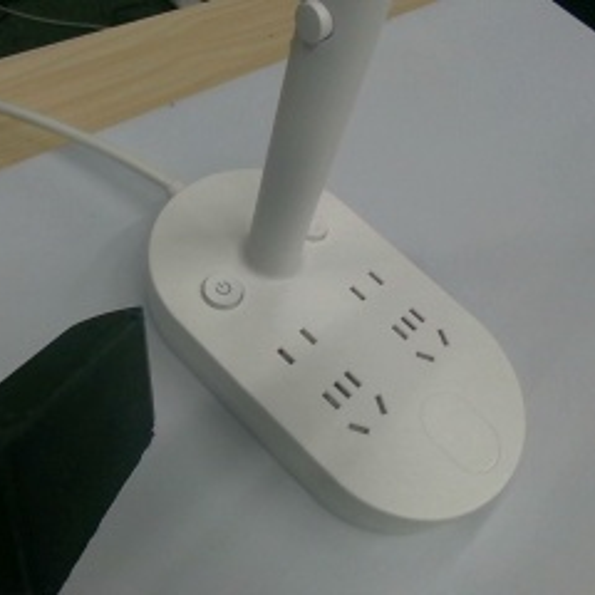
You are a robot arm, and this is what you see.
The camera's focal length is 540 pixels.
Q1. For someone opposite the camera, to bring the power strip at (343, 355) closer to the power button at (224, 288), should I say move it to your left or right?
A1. right

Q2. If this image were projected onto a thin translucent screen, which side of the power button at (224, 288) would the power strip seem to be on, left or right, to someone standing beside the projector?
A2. right

